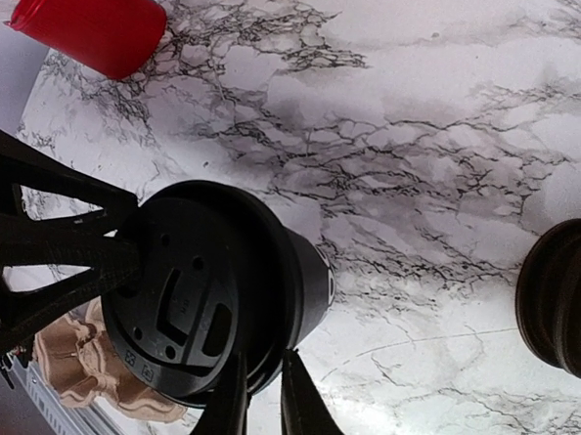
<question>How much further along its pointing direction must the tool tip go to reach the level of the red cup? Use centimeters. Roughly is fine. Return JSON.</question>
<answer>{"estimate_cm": 24}</answer>
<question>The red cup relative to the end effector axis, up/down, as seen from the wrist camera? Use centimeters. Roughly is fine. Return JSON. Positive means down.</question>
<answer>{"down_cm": -13}</answer>
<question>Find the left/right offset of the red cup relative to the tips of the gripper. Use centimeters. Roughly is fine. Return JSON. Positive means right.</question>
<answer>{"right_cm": -16}</answer>
